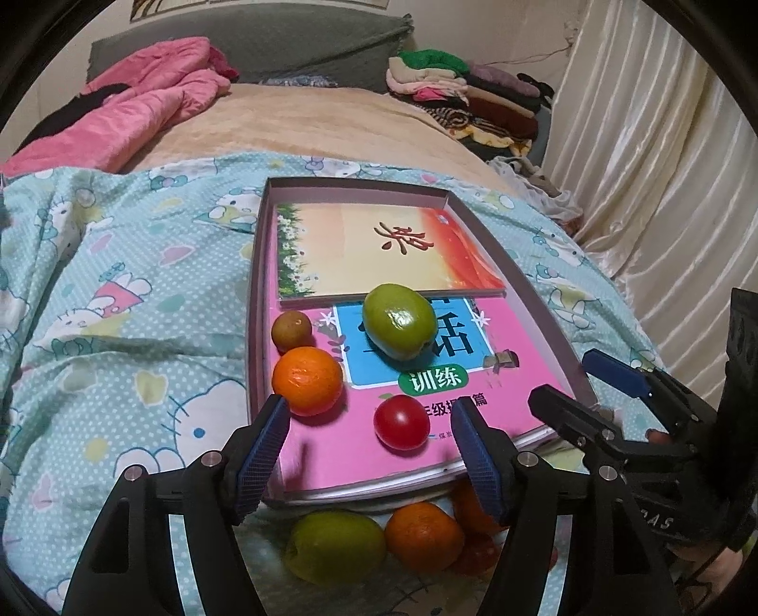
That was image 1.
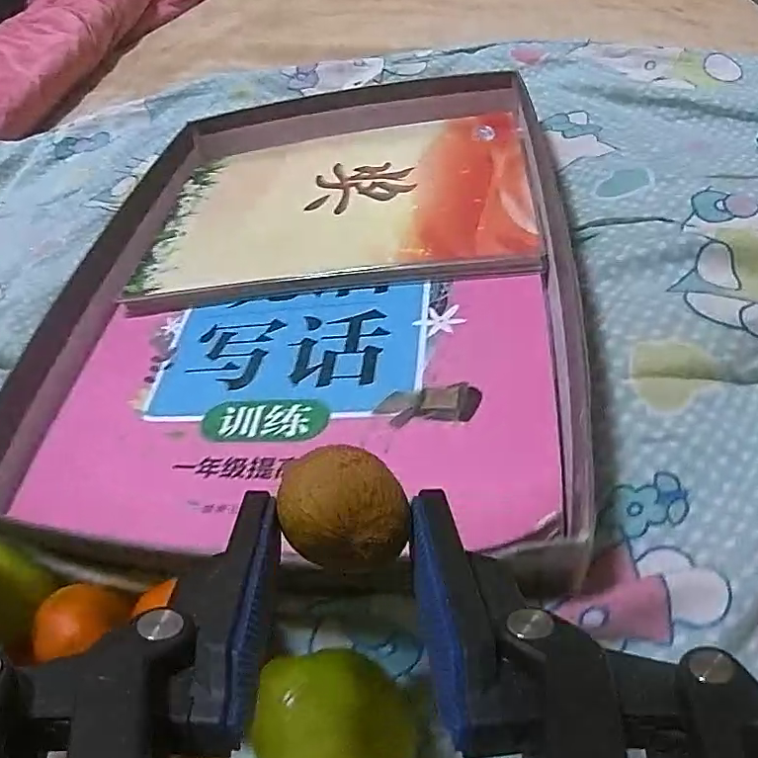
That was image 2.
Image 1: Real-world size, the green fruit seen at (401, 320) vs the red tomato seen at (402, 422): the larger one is the green fruit.
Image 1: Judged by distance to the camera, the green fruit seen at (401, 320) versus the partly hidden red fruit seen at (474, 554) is farther.
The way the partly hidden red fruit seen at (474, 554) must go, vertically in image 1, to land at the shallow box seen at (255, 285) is up.
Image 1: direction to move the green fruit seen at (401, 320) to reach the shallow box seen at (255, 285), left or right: left
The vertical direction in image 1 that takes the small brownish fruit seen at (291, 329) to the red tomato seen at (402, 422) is down.
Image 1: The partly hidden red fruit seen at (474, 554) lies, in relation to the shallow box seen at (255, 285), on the right side of it in the image.
